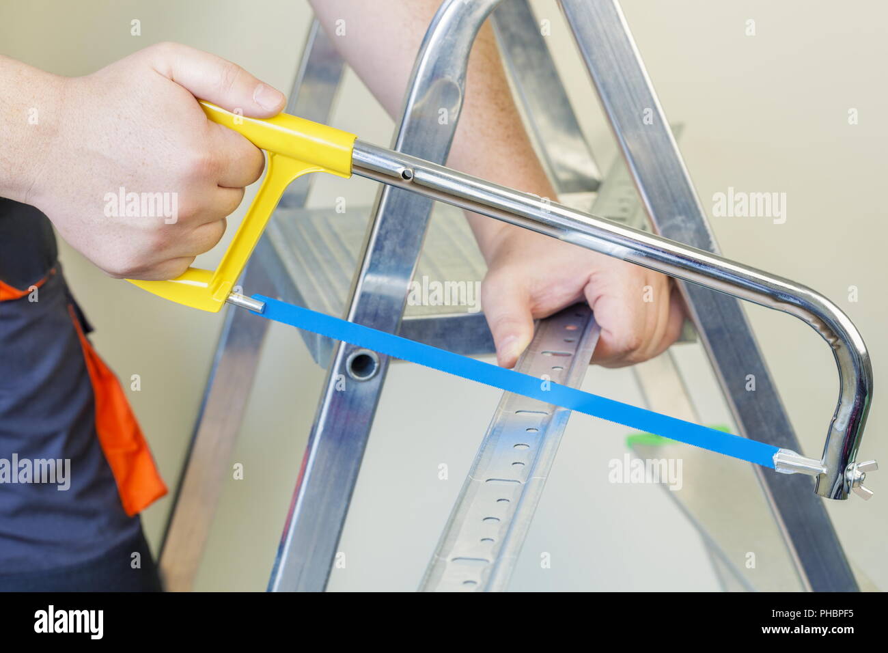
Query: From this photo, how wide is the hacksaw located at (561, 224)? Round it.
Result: Roughly 10 cm.
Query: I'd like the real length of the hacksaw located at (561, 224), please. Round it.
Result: Roughly 37 cm.
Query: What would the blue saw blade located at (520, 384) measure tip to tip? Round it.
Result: Roughly 30 cm.
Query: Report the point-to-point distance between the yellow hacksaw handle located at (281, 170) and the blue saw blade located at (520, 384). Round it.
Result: Roughly 17 cm.
